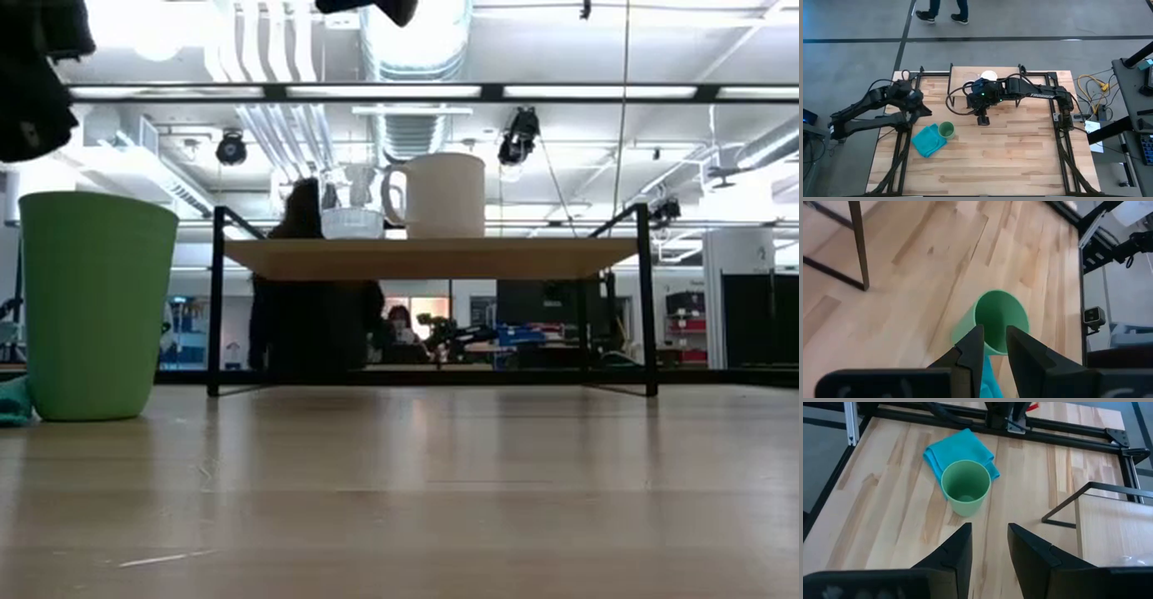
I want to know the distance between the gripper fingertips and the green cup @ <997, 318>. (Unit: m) The Euclidean distance from the gripper fingertips to the green cup @ <997, 318> is 0.172 meters.
